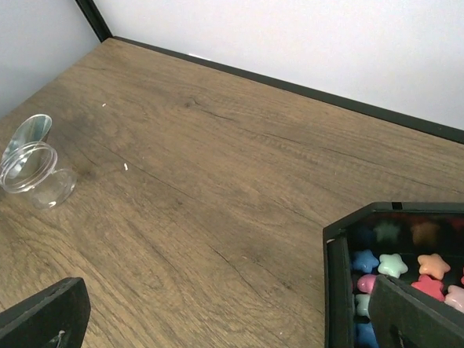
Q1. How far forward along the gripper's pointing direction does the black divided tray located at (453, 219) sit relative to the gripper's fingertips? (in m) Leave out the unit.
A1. 0.128

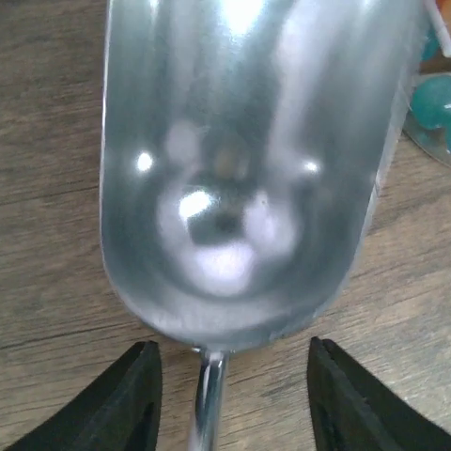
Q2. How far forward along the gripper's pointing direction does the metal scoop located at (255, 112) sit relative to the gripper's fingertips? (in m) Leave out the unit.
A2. 0.047

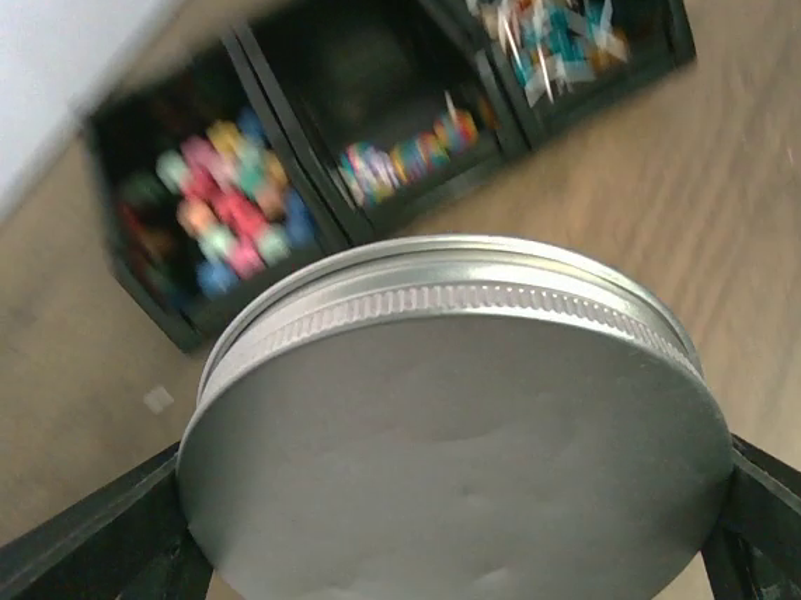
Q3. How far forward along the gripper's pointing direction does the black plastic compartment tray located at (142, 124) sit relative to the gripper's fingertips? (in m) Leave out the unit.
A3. 0.318

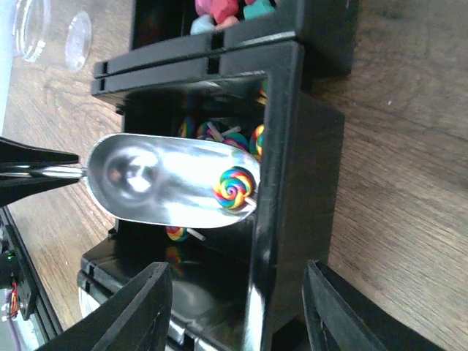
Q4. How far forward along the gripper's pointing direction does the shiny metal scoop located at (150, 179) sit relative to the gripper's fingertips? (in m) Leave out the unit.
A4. 0.102

